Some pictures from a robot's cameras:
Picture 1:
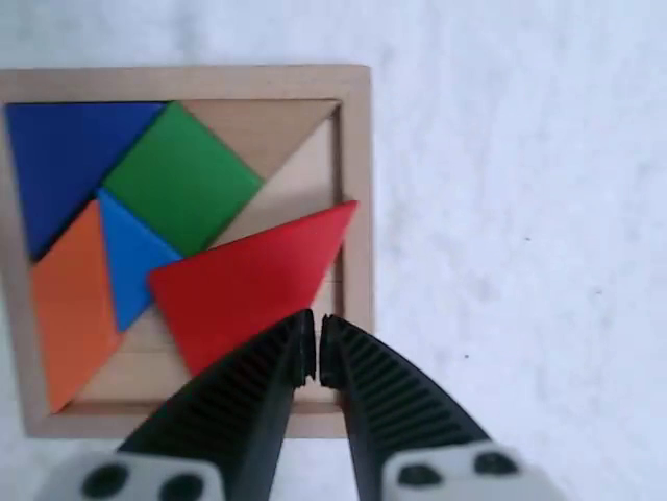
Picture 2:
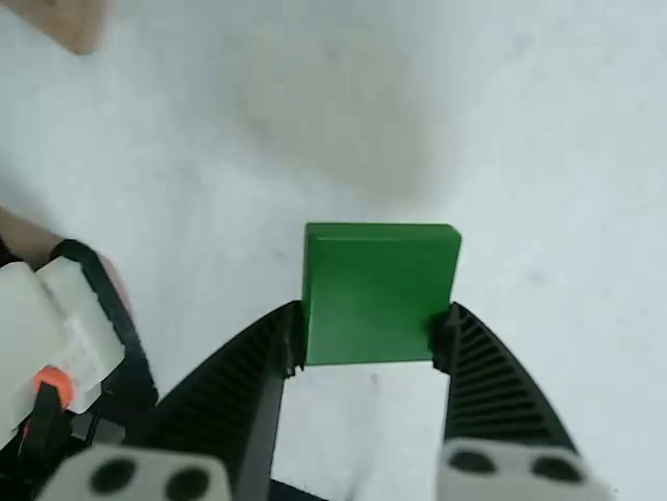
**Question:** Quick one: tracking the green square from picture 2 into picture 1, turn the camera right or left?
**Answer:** Left.

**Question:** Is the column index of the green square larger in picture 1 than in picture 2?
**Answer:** No.

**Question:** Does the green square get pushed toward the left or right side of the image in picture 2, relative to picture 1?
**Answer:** Right.

